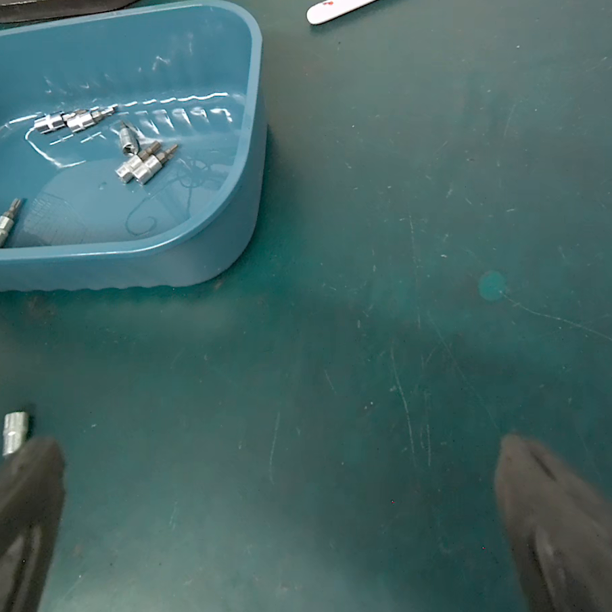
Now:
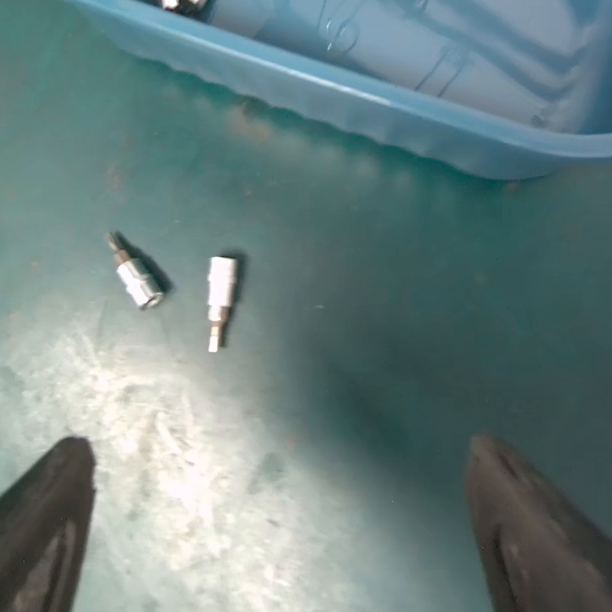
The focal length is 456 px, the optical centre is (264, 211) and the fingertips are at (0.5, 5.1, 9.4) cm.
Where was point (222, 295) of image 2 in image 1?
[15, 443]
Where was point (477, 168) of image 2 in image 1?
[188, 278]
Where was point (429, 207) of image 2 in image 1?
[164, 319]
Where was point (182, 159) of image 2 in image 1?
out of view
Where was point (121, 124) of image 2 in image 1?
out of view
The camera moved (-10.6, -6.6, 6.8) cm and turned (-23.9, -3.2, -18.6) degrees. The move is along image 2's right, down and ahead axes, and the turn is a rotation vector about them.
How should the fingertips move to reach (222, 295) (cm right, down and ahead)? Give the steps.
Match in image 1: (15, 443)
Lens distortion: small
With the camera's turn undone = (15, 443) rotated by (23.9, 3.2, 18.6) degrees = (39, 160)
Disparity in x = 39 - 222 = -183 px
Pixels from centre = 39 - 264 = -225 px
Depth = (focal length * move right - pixels from centre * move ahead) / disparity = (456 * (-10.6) - (-225) * 6.8) / (-183) = (-4833.6 - (-1530)) / (-183) = -3303.6 / (-183) = 18.1 cm
Right of the camera: about -1.7 cm
Down from the camera: about 3.1 cm
Offset = (right, down, depth) - fingertips = (-1.7, 3.1, 18.1) - (0.5, 5.1, 9.4) = (-2.2, -2.0, 8.7) cm
Between the fingers? no
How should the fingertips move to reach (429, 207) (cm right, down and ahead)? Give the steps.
Match in image 1: (164, 319)
Lens distortion: small
With the camera's turn undone = (164, 319) rotated by (23.9, 3.2, 18.6) degrees = (192, 96)
Disparity in x = 192 - 429 = -237 px
Pixels from centre = 192 - 264 = -72 px
Depth = (focal length * move right - pixels from centre * move ahead) / disparity = (456 * (-10.6) - (-72) * 6.8) / (-237) = (-4833.6 - (-489.6)) / (-237) = -4344 / (-237) = 18.3 cm
Right of the camera = (x - centre x) * depth / focal length = (429 - 264) * 18.3 / 456 = 6.6 cm
Down from the camera = (y - centre y) * depth / focal length = (207 - 211) * 18.3 / 456 = -0.2 cm
Offset = (right, down, depth) - fingertips = (6.6, -0.2, 18.3) - (0.5, 5.1, 9.4) = (6.1, -5.3, 8.9) cm
Between the fingers? no
